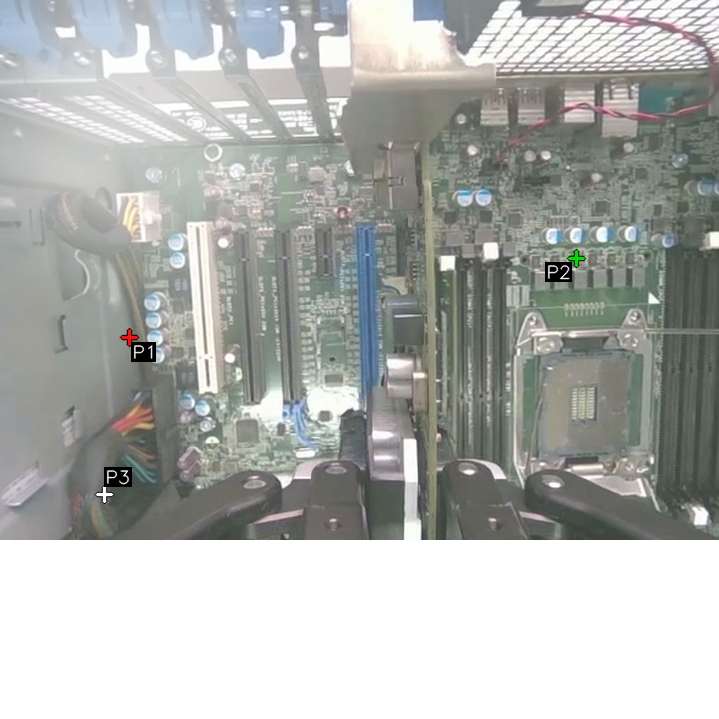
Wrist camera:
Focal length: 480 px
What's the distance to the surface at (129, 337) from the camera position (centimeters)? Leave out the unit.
24
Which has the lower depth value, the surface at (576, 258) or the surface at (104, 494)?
surface at (104, 494)
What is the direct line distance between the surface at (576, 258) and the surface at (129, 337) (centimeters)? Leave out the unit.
23
